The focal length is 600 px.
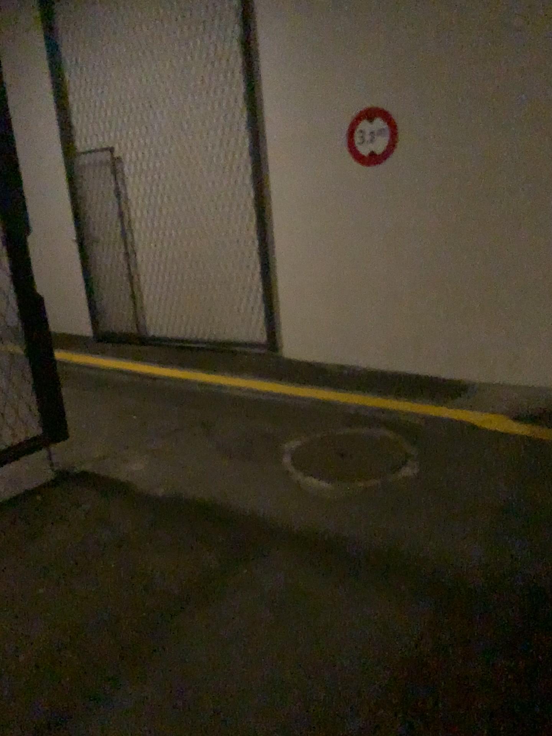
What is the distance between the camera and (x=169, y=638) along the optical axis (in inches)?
81.9

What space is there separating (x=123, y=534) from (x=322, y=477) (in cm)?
105

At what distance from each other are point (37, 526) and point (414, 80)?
3.62 meters

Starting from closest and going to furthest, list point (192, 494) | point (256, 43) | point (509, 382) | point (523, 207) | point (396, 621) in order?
point (396, 621) → point (192, 494) → point (523, 207) → point (509, 382) → point (256, 43)

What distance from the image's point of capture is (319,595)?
7.41 ft

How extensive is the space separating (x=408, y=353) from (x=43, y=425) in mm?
2676

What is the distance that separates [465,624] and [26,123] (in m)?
3.09

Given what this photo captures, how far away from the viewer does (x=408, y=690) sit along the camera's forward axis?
181 centimetres

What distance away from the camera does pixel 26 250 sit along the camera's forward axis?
10.6 ft

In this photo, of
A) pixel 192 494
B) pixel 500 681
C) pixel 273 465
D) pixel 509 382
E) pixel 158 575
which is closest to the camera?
pixel 500 681

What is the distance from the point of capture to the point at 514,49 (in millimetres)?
3723

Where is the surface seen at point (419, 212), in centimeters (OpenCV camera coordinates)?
(104, -105, 432)

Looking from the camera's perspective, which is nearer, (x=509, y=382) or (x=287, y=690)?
(x=287, y=690)

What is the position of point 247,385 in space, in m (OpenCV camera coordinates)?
(-0.21, 0.20, 4.65)

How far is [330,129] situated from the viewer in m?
4.52

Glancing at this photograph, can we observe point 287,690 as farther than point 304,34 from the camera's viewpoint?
No

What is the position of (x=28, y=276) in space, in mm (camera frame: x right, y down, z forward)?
(-1336, -456, 3275)

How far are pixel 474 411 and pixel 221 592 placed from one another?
7.28 feet

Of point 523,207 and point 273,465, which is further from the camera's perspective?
point 523,207

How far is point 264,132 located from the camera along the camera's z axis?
191 inches

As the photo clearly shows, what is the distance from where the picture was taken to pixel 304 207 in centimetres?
482

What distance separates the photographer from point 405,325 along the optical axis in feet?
15.1

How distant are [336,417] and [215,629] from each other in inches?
79.8
